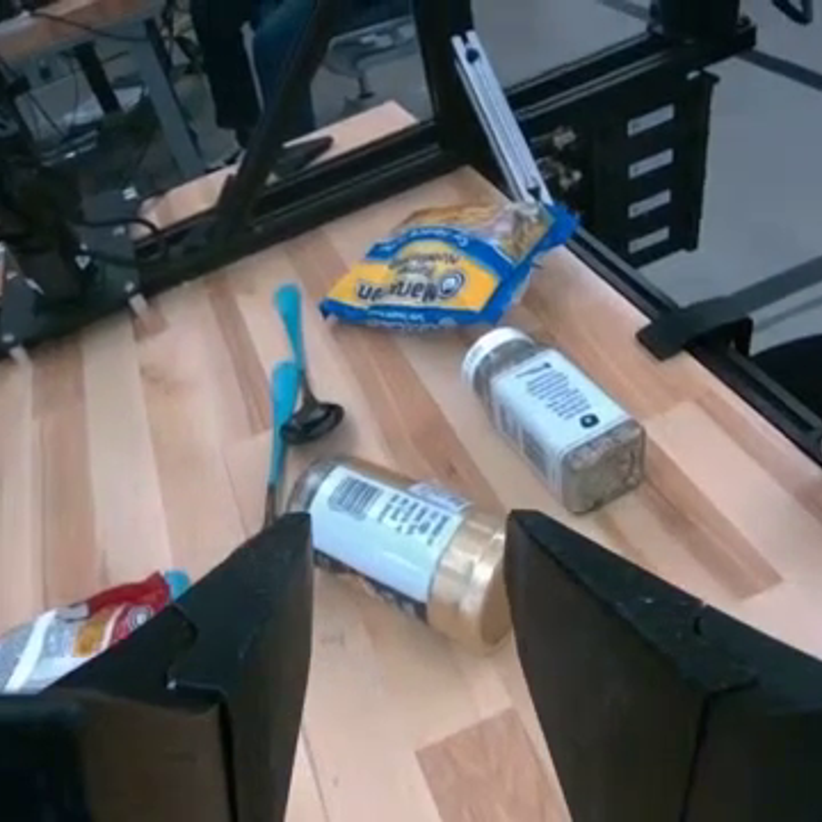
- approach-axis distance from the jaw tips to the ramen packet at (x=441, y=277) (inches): 14.8
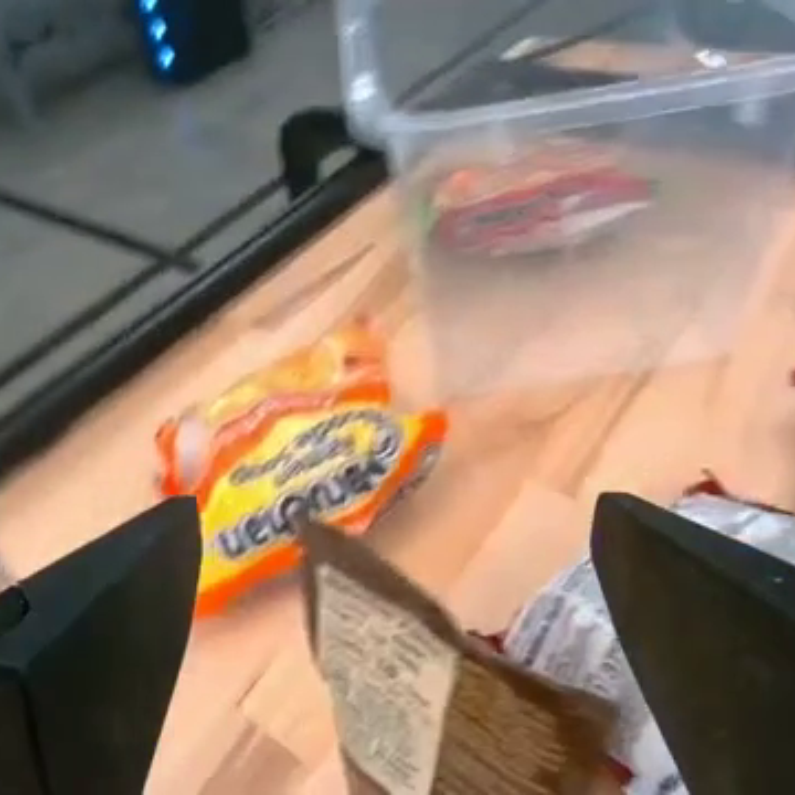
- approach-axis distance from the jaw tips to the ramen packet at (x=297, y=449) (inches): 6.6
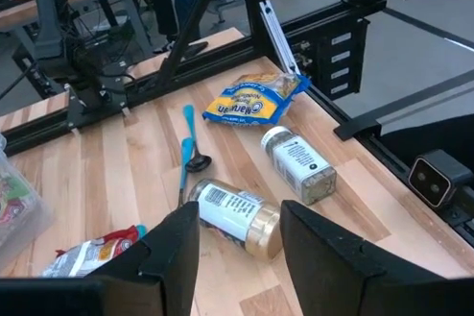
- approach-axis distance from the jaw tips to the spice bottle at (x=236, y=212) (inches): 7.6
